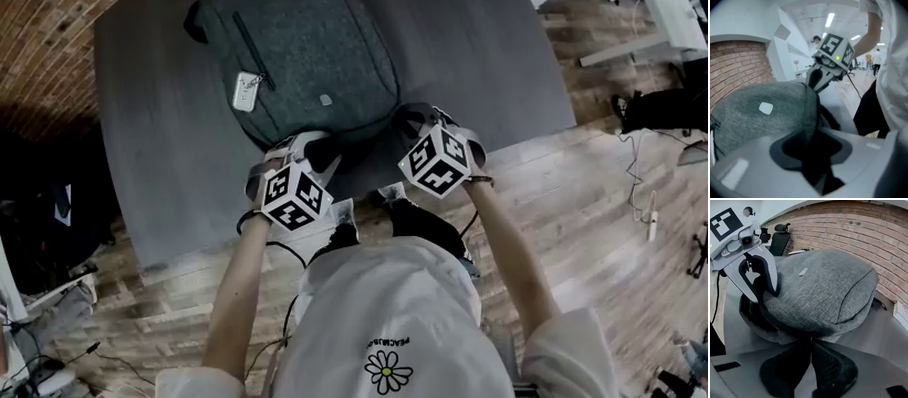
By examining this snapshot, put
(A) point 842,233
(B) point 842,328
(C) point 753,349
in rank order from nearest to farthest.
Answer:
(B) point 842,328, (C) point 753,349, (A) point 842,233

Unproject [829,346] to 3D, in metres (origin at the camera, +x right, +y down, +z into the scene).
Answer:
(0.024, 0.055, 0.084)

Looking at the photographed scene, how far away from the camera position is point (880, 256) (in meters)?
0.42

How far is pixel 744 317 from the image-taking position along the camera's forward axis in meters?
0.12

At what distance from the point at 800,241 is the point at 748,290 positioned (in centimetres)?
122.4

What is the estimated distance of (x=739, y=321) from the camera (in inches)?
5.54

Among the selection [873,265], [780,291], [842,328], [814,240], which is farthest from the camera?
[814,240]

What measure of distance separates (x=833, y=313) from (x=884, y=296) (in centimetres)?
66.2

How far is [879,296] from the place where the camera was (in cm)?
44.4

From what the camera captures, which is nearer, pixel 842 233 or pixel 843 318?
pixel 843 318

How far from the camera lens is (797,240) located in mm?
1062

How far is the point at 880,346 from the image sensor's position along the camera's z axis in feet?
0.51

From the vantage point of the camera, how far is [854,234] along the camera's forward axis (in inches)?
20.03

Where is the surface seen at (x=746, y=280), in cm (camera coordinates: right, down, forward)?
(-11.6, -3.5, 12.6)

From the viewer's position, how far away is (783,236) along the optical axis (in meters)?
1.07

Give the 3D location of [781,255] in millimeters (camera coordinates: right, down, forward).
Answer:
(-440, -692, 1156)

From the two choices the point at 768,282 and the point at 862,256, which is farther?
the point at 862,256

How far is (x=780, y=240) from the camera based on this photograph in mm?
1103

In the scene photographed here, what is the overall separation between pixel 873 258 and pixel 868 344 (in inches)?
24.26

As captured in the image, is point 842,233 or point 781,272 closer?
point 781,272

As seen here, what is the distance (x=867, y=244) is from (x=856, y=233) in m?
0.14

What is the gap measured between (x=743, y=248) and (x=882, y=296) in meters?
0.74

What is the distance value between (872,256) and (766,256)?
2.267 ft
